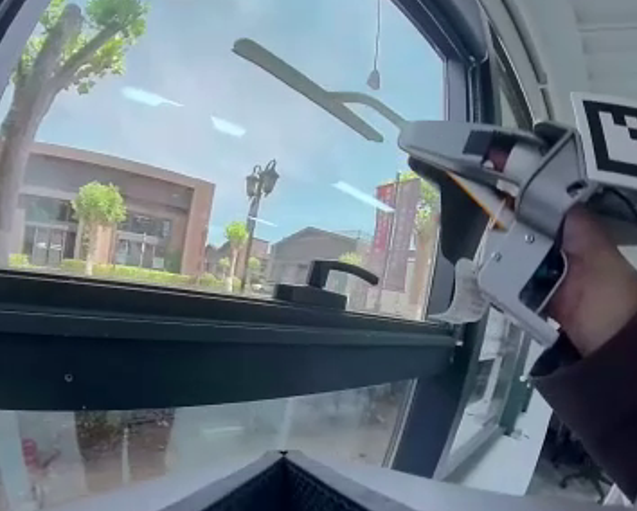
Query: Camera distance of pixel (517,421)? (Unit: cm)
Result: Around 164cm.
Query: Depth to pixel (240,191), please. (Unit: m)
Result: Around 0.32m.
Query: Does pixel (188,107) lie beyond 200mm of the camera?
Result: Yep.
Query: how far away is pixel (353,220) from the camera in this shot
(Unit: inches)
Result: Around 18in.
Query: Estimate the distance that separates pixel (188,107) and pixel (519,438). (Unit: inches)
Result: Around 105in.
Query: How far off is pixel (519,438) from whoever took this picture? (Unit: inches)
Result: Around 63in.
